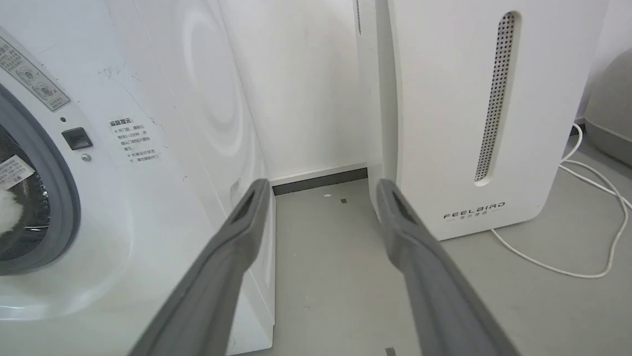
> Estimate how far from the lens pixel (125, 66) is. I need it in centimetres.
Roughly 23.2 centimetres.
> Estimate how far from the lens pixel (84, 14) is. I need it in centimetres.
Roughly 20.8 centimetres.
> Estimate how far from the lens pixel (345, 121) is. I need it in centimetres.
Roughly 83.9 centimetres.
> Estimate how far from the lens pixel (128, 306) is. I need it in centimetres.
Roughly 39.9 centimetres.
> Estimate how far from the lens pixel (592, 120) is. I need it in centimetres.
Roughly 81.2 centimetres.
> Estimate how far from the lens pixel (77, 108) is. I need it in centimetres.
Roughly 26.3 centimetres.
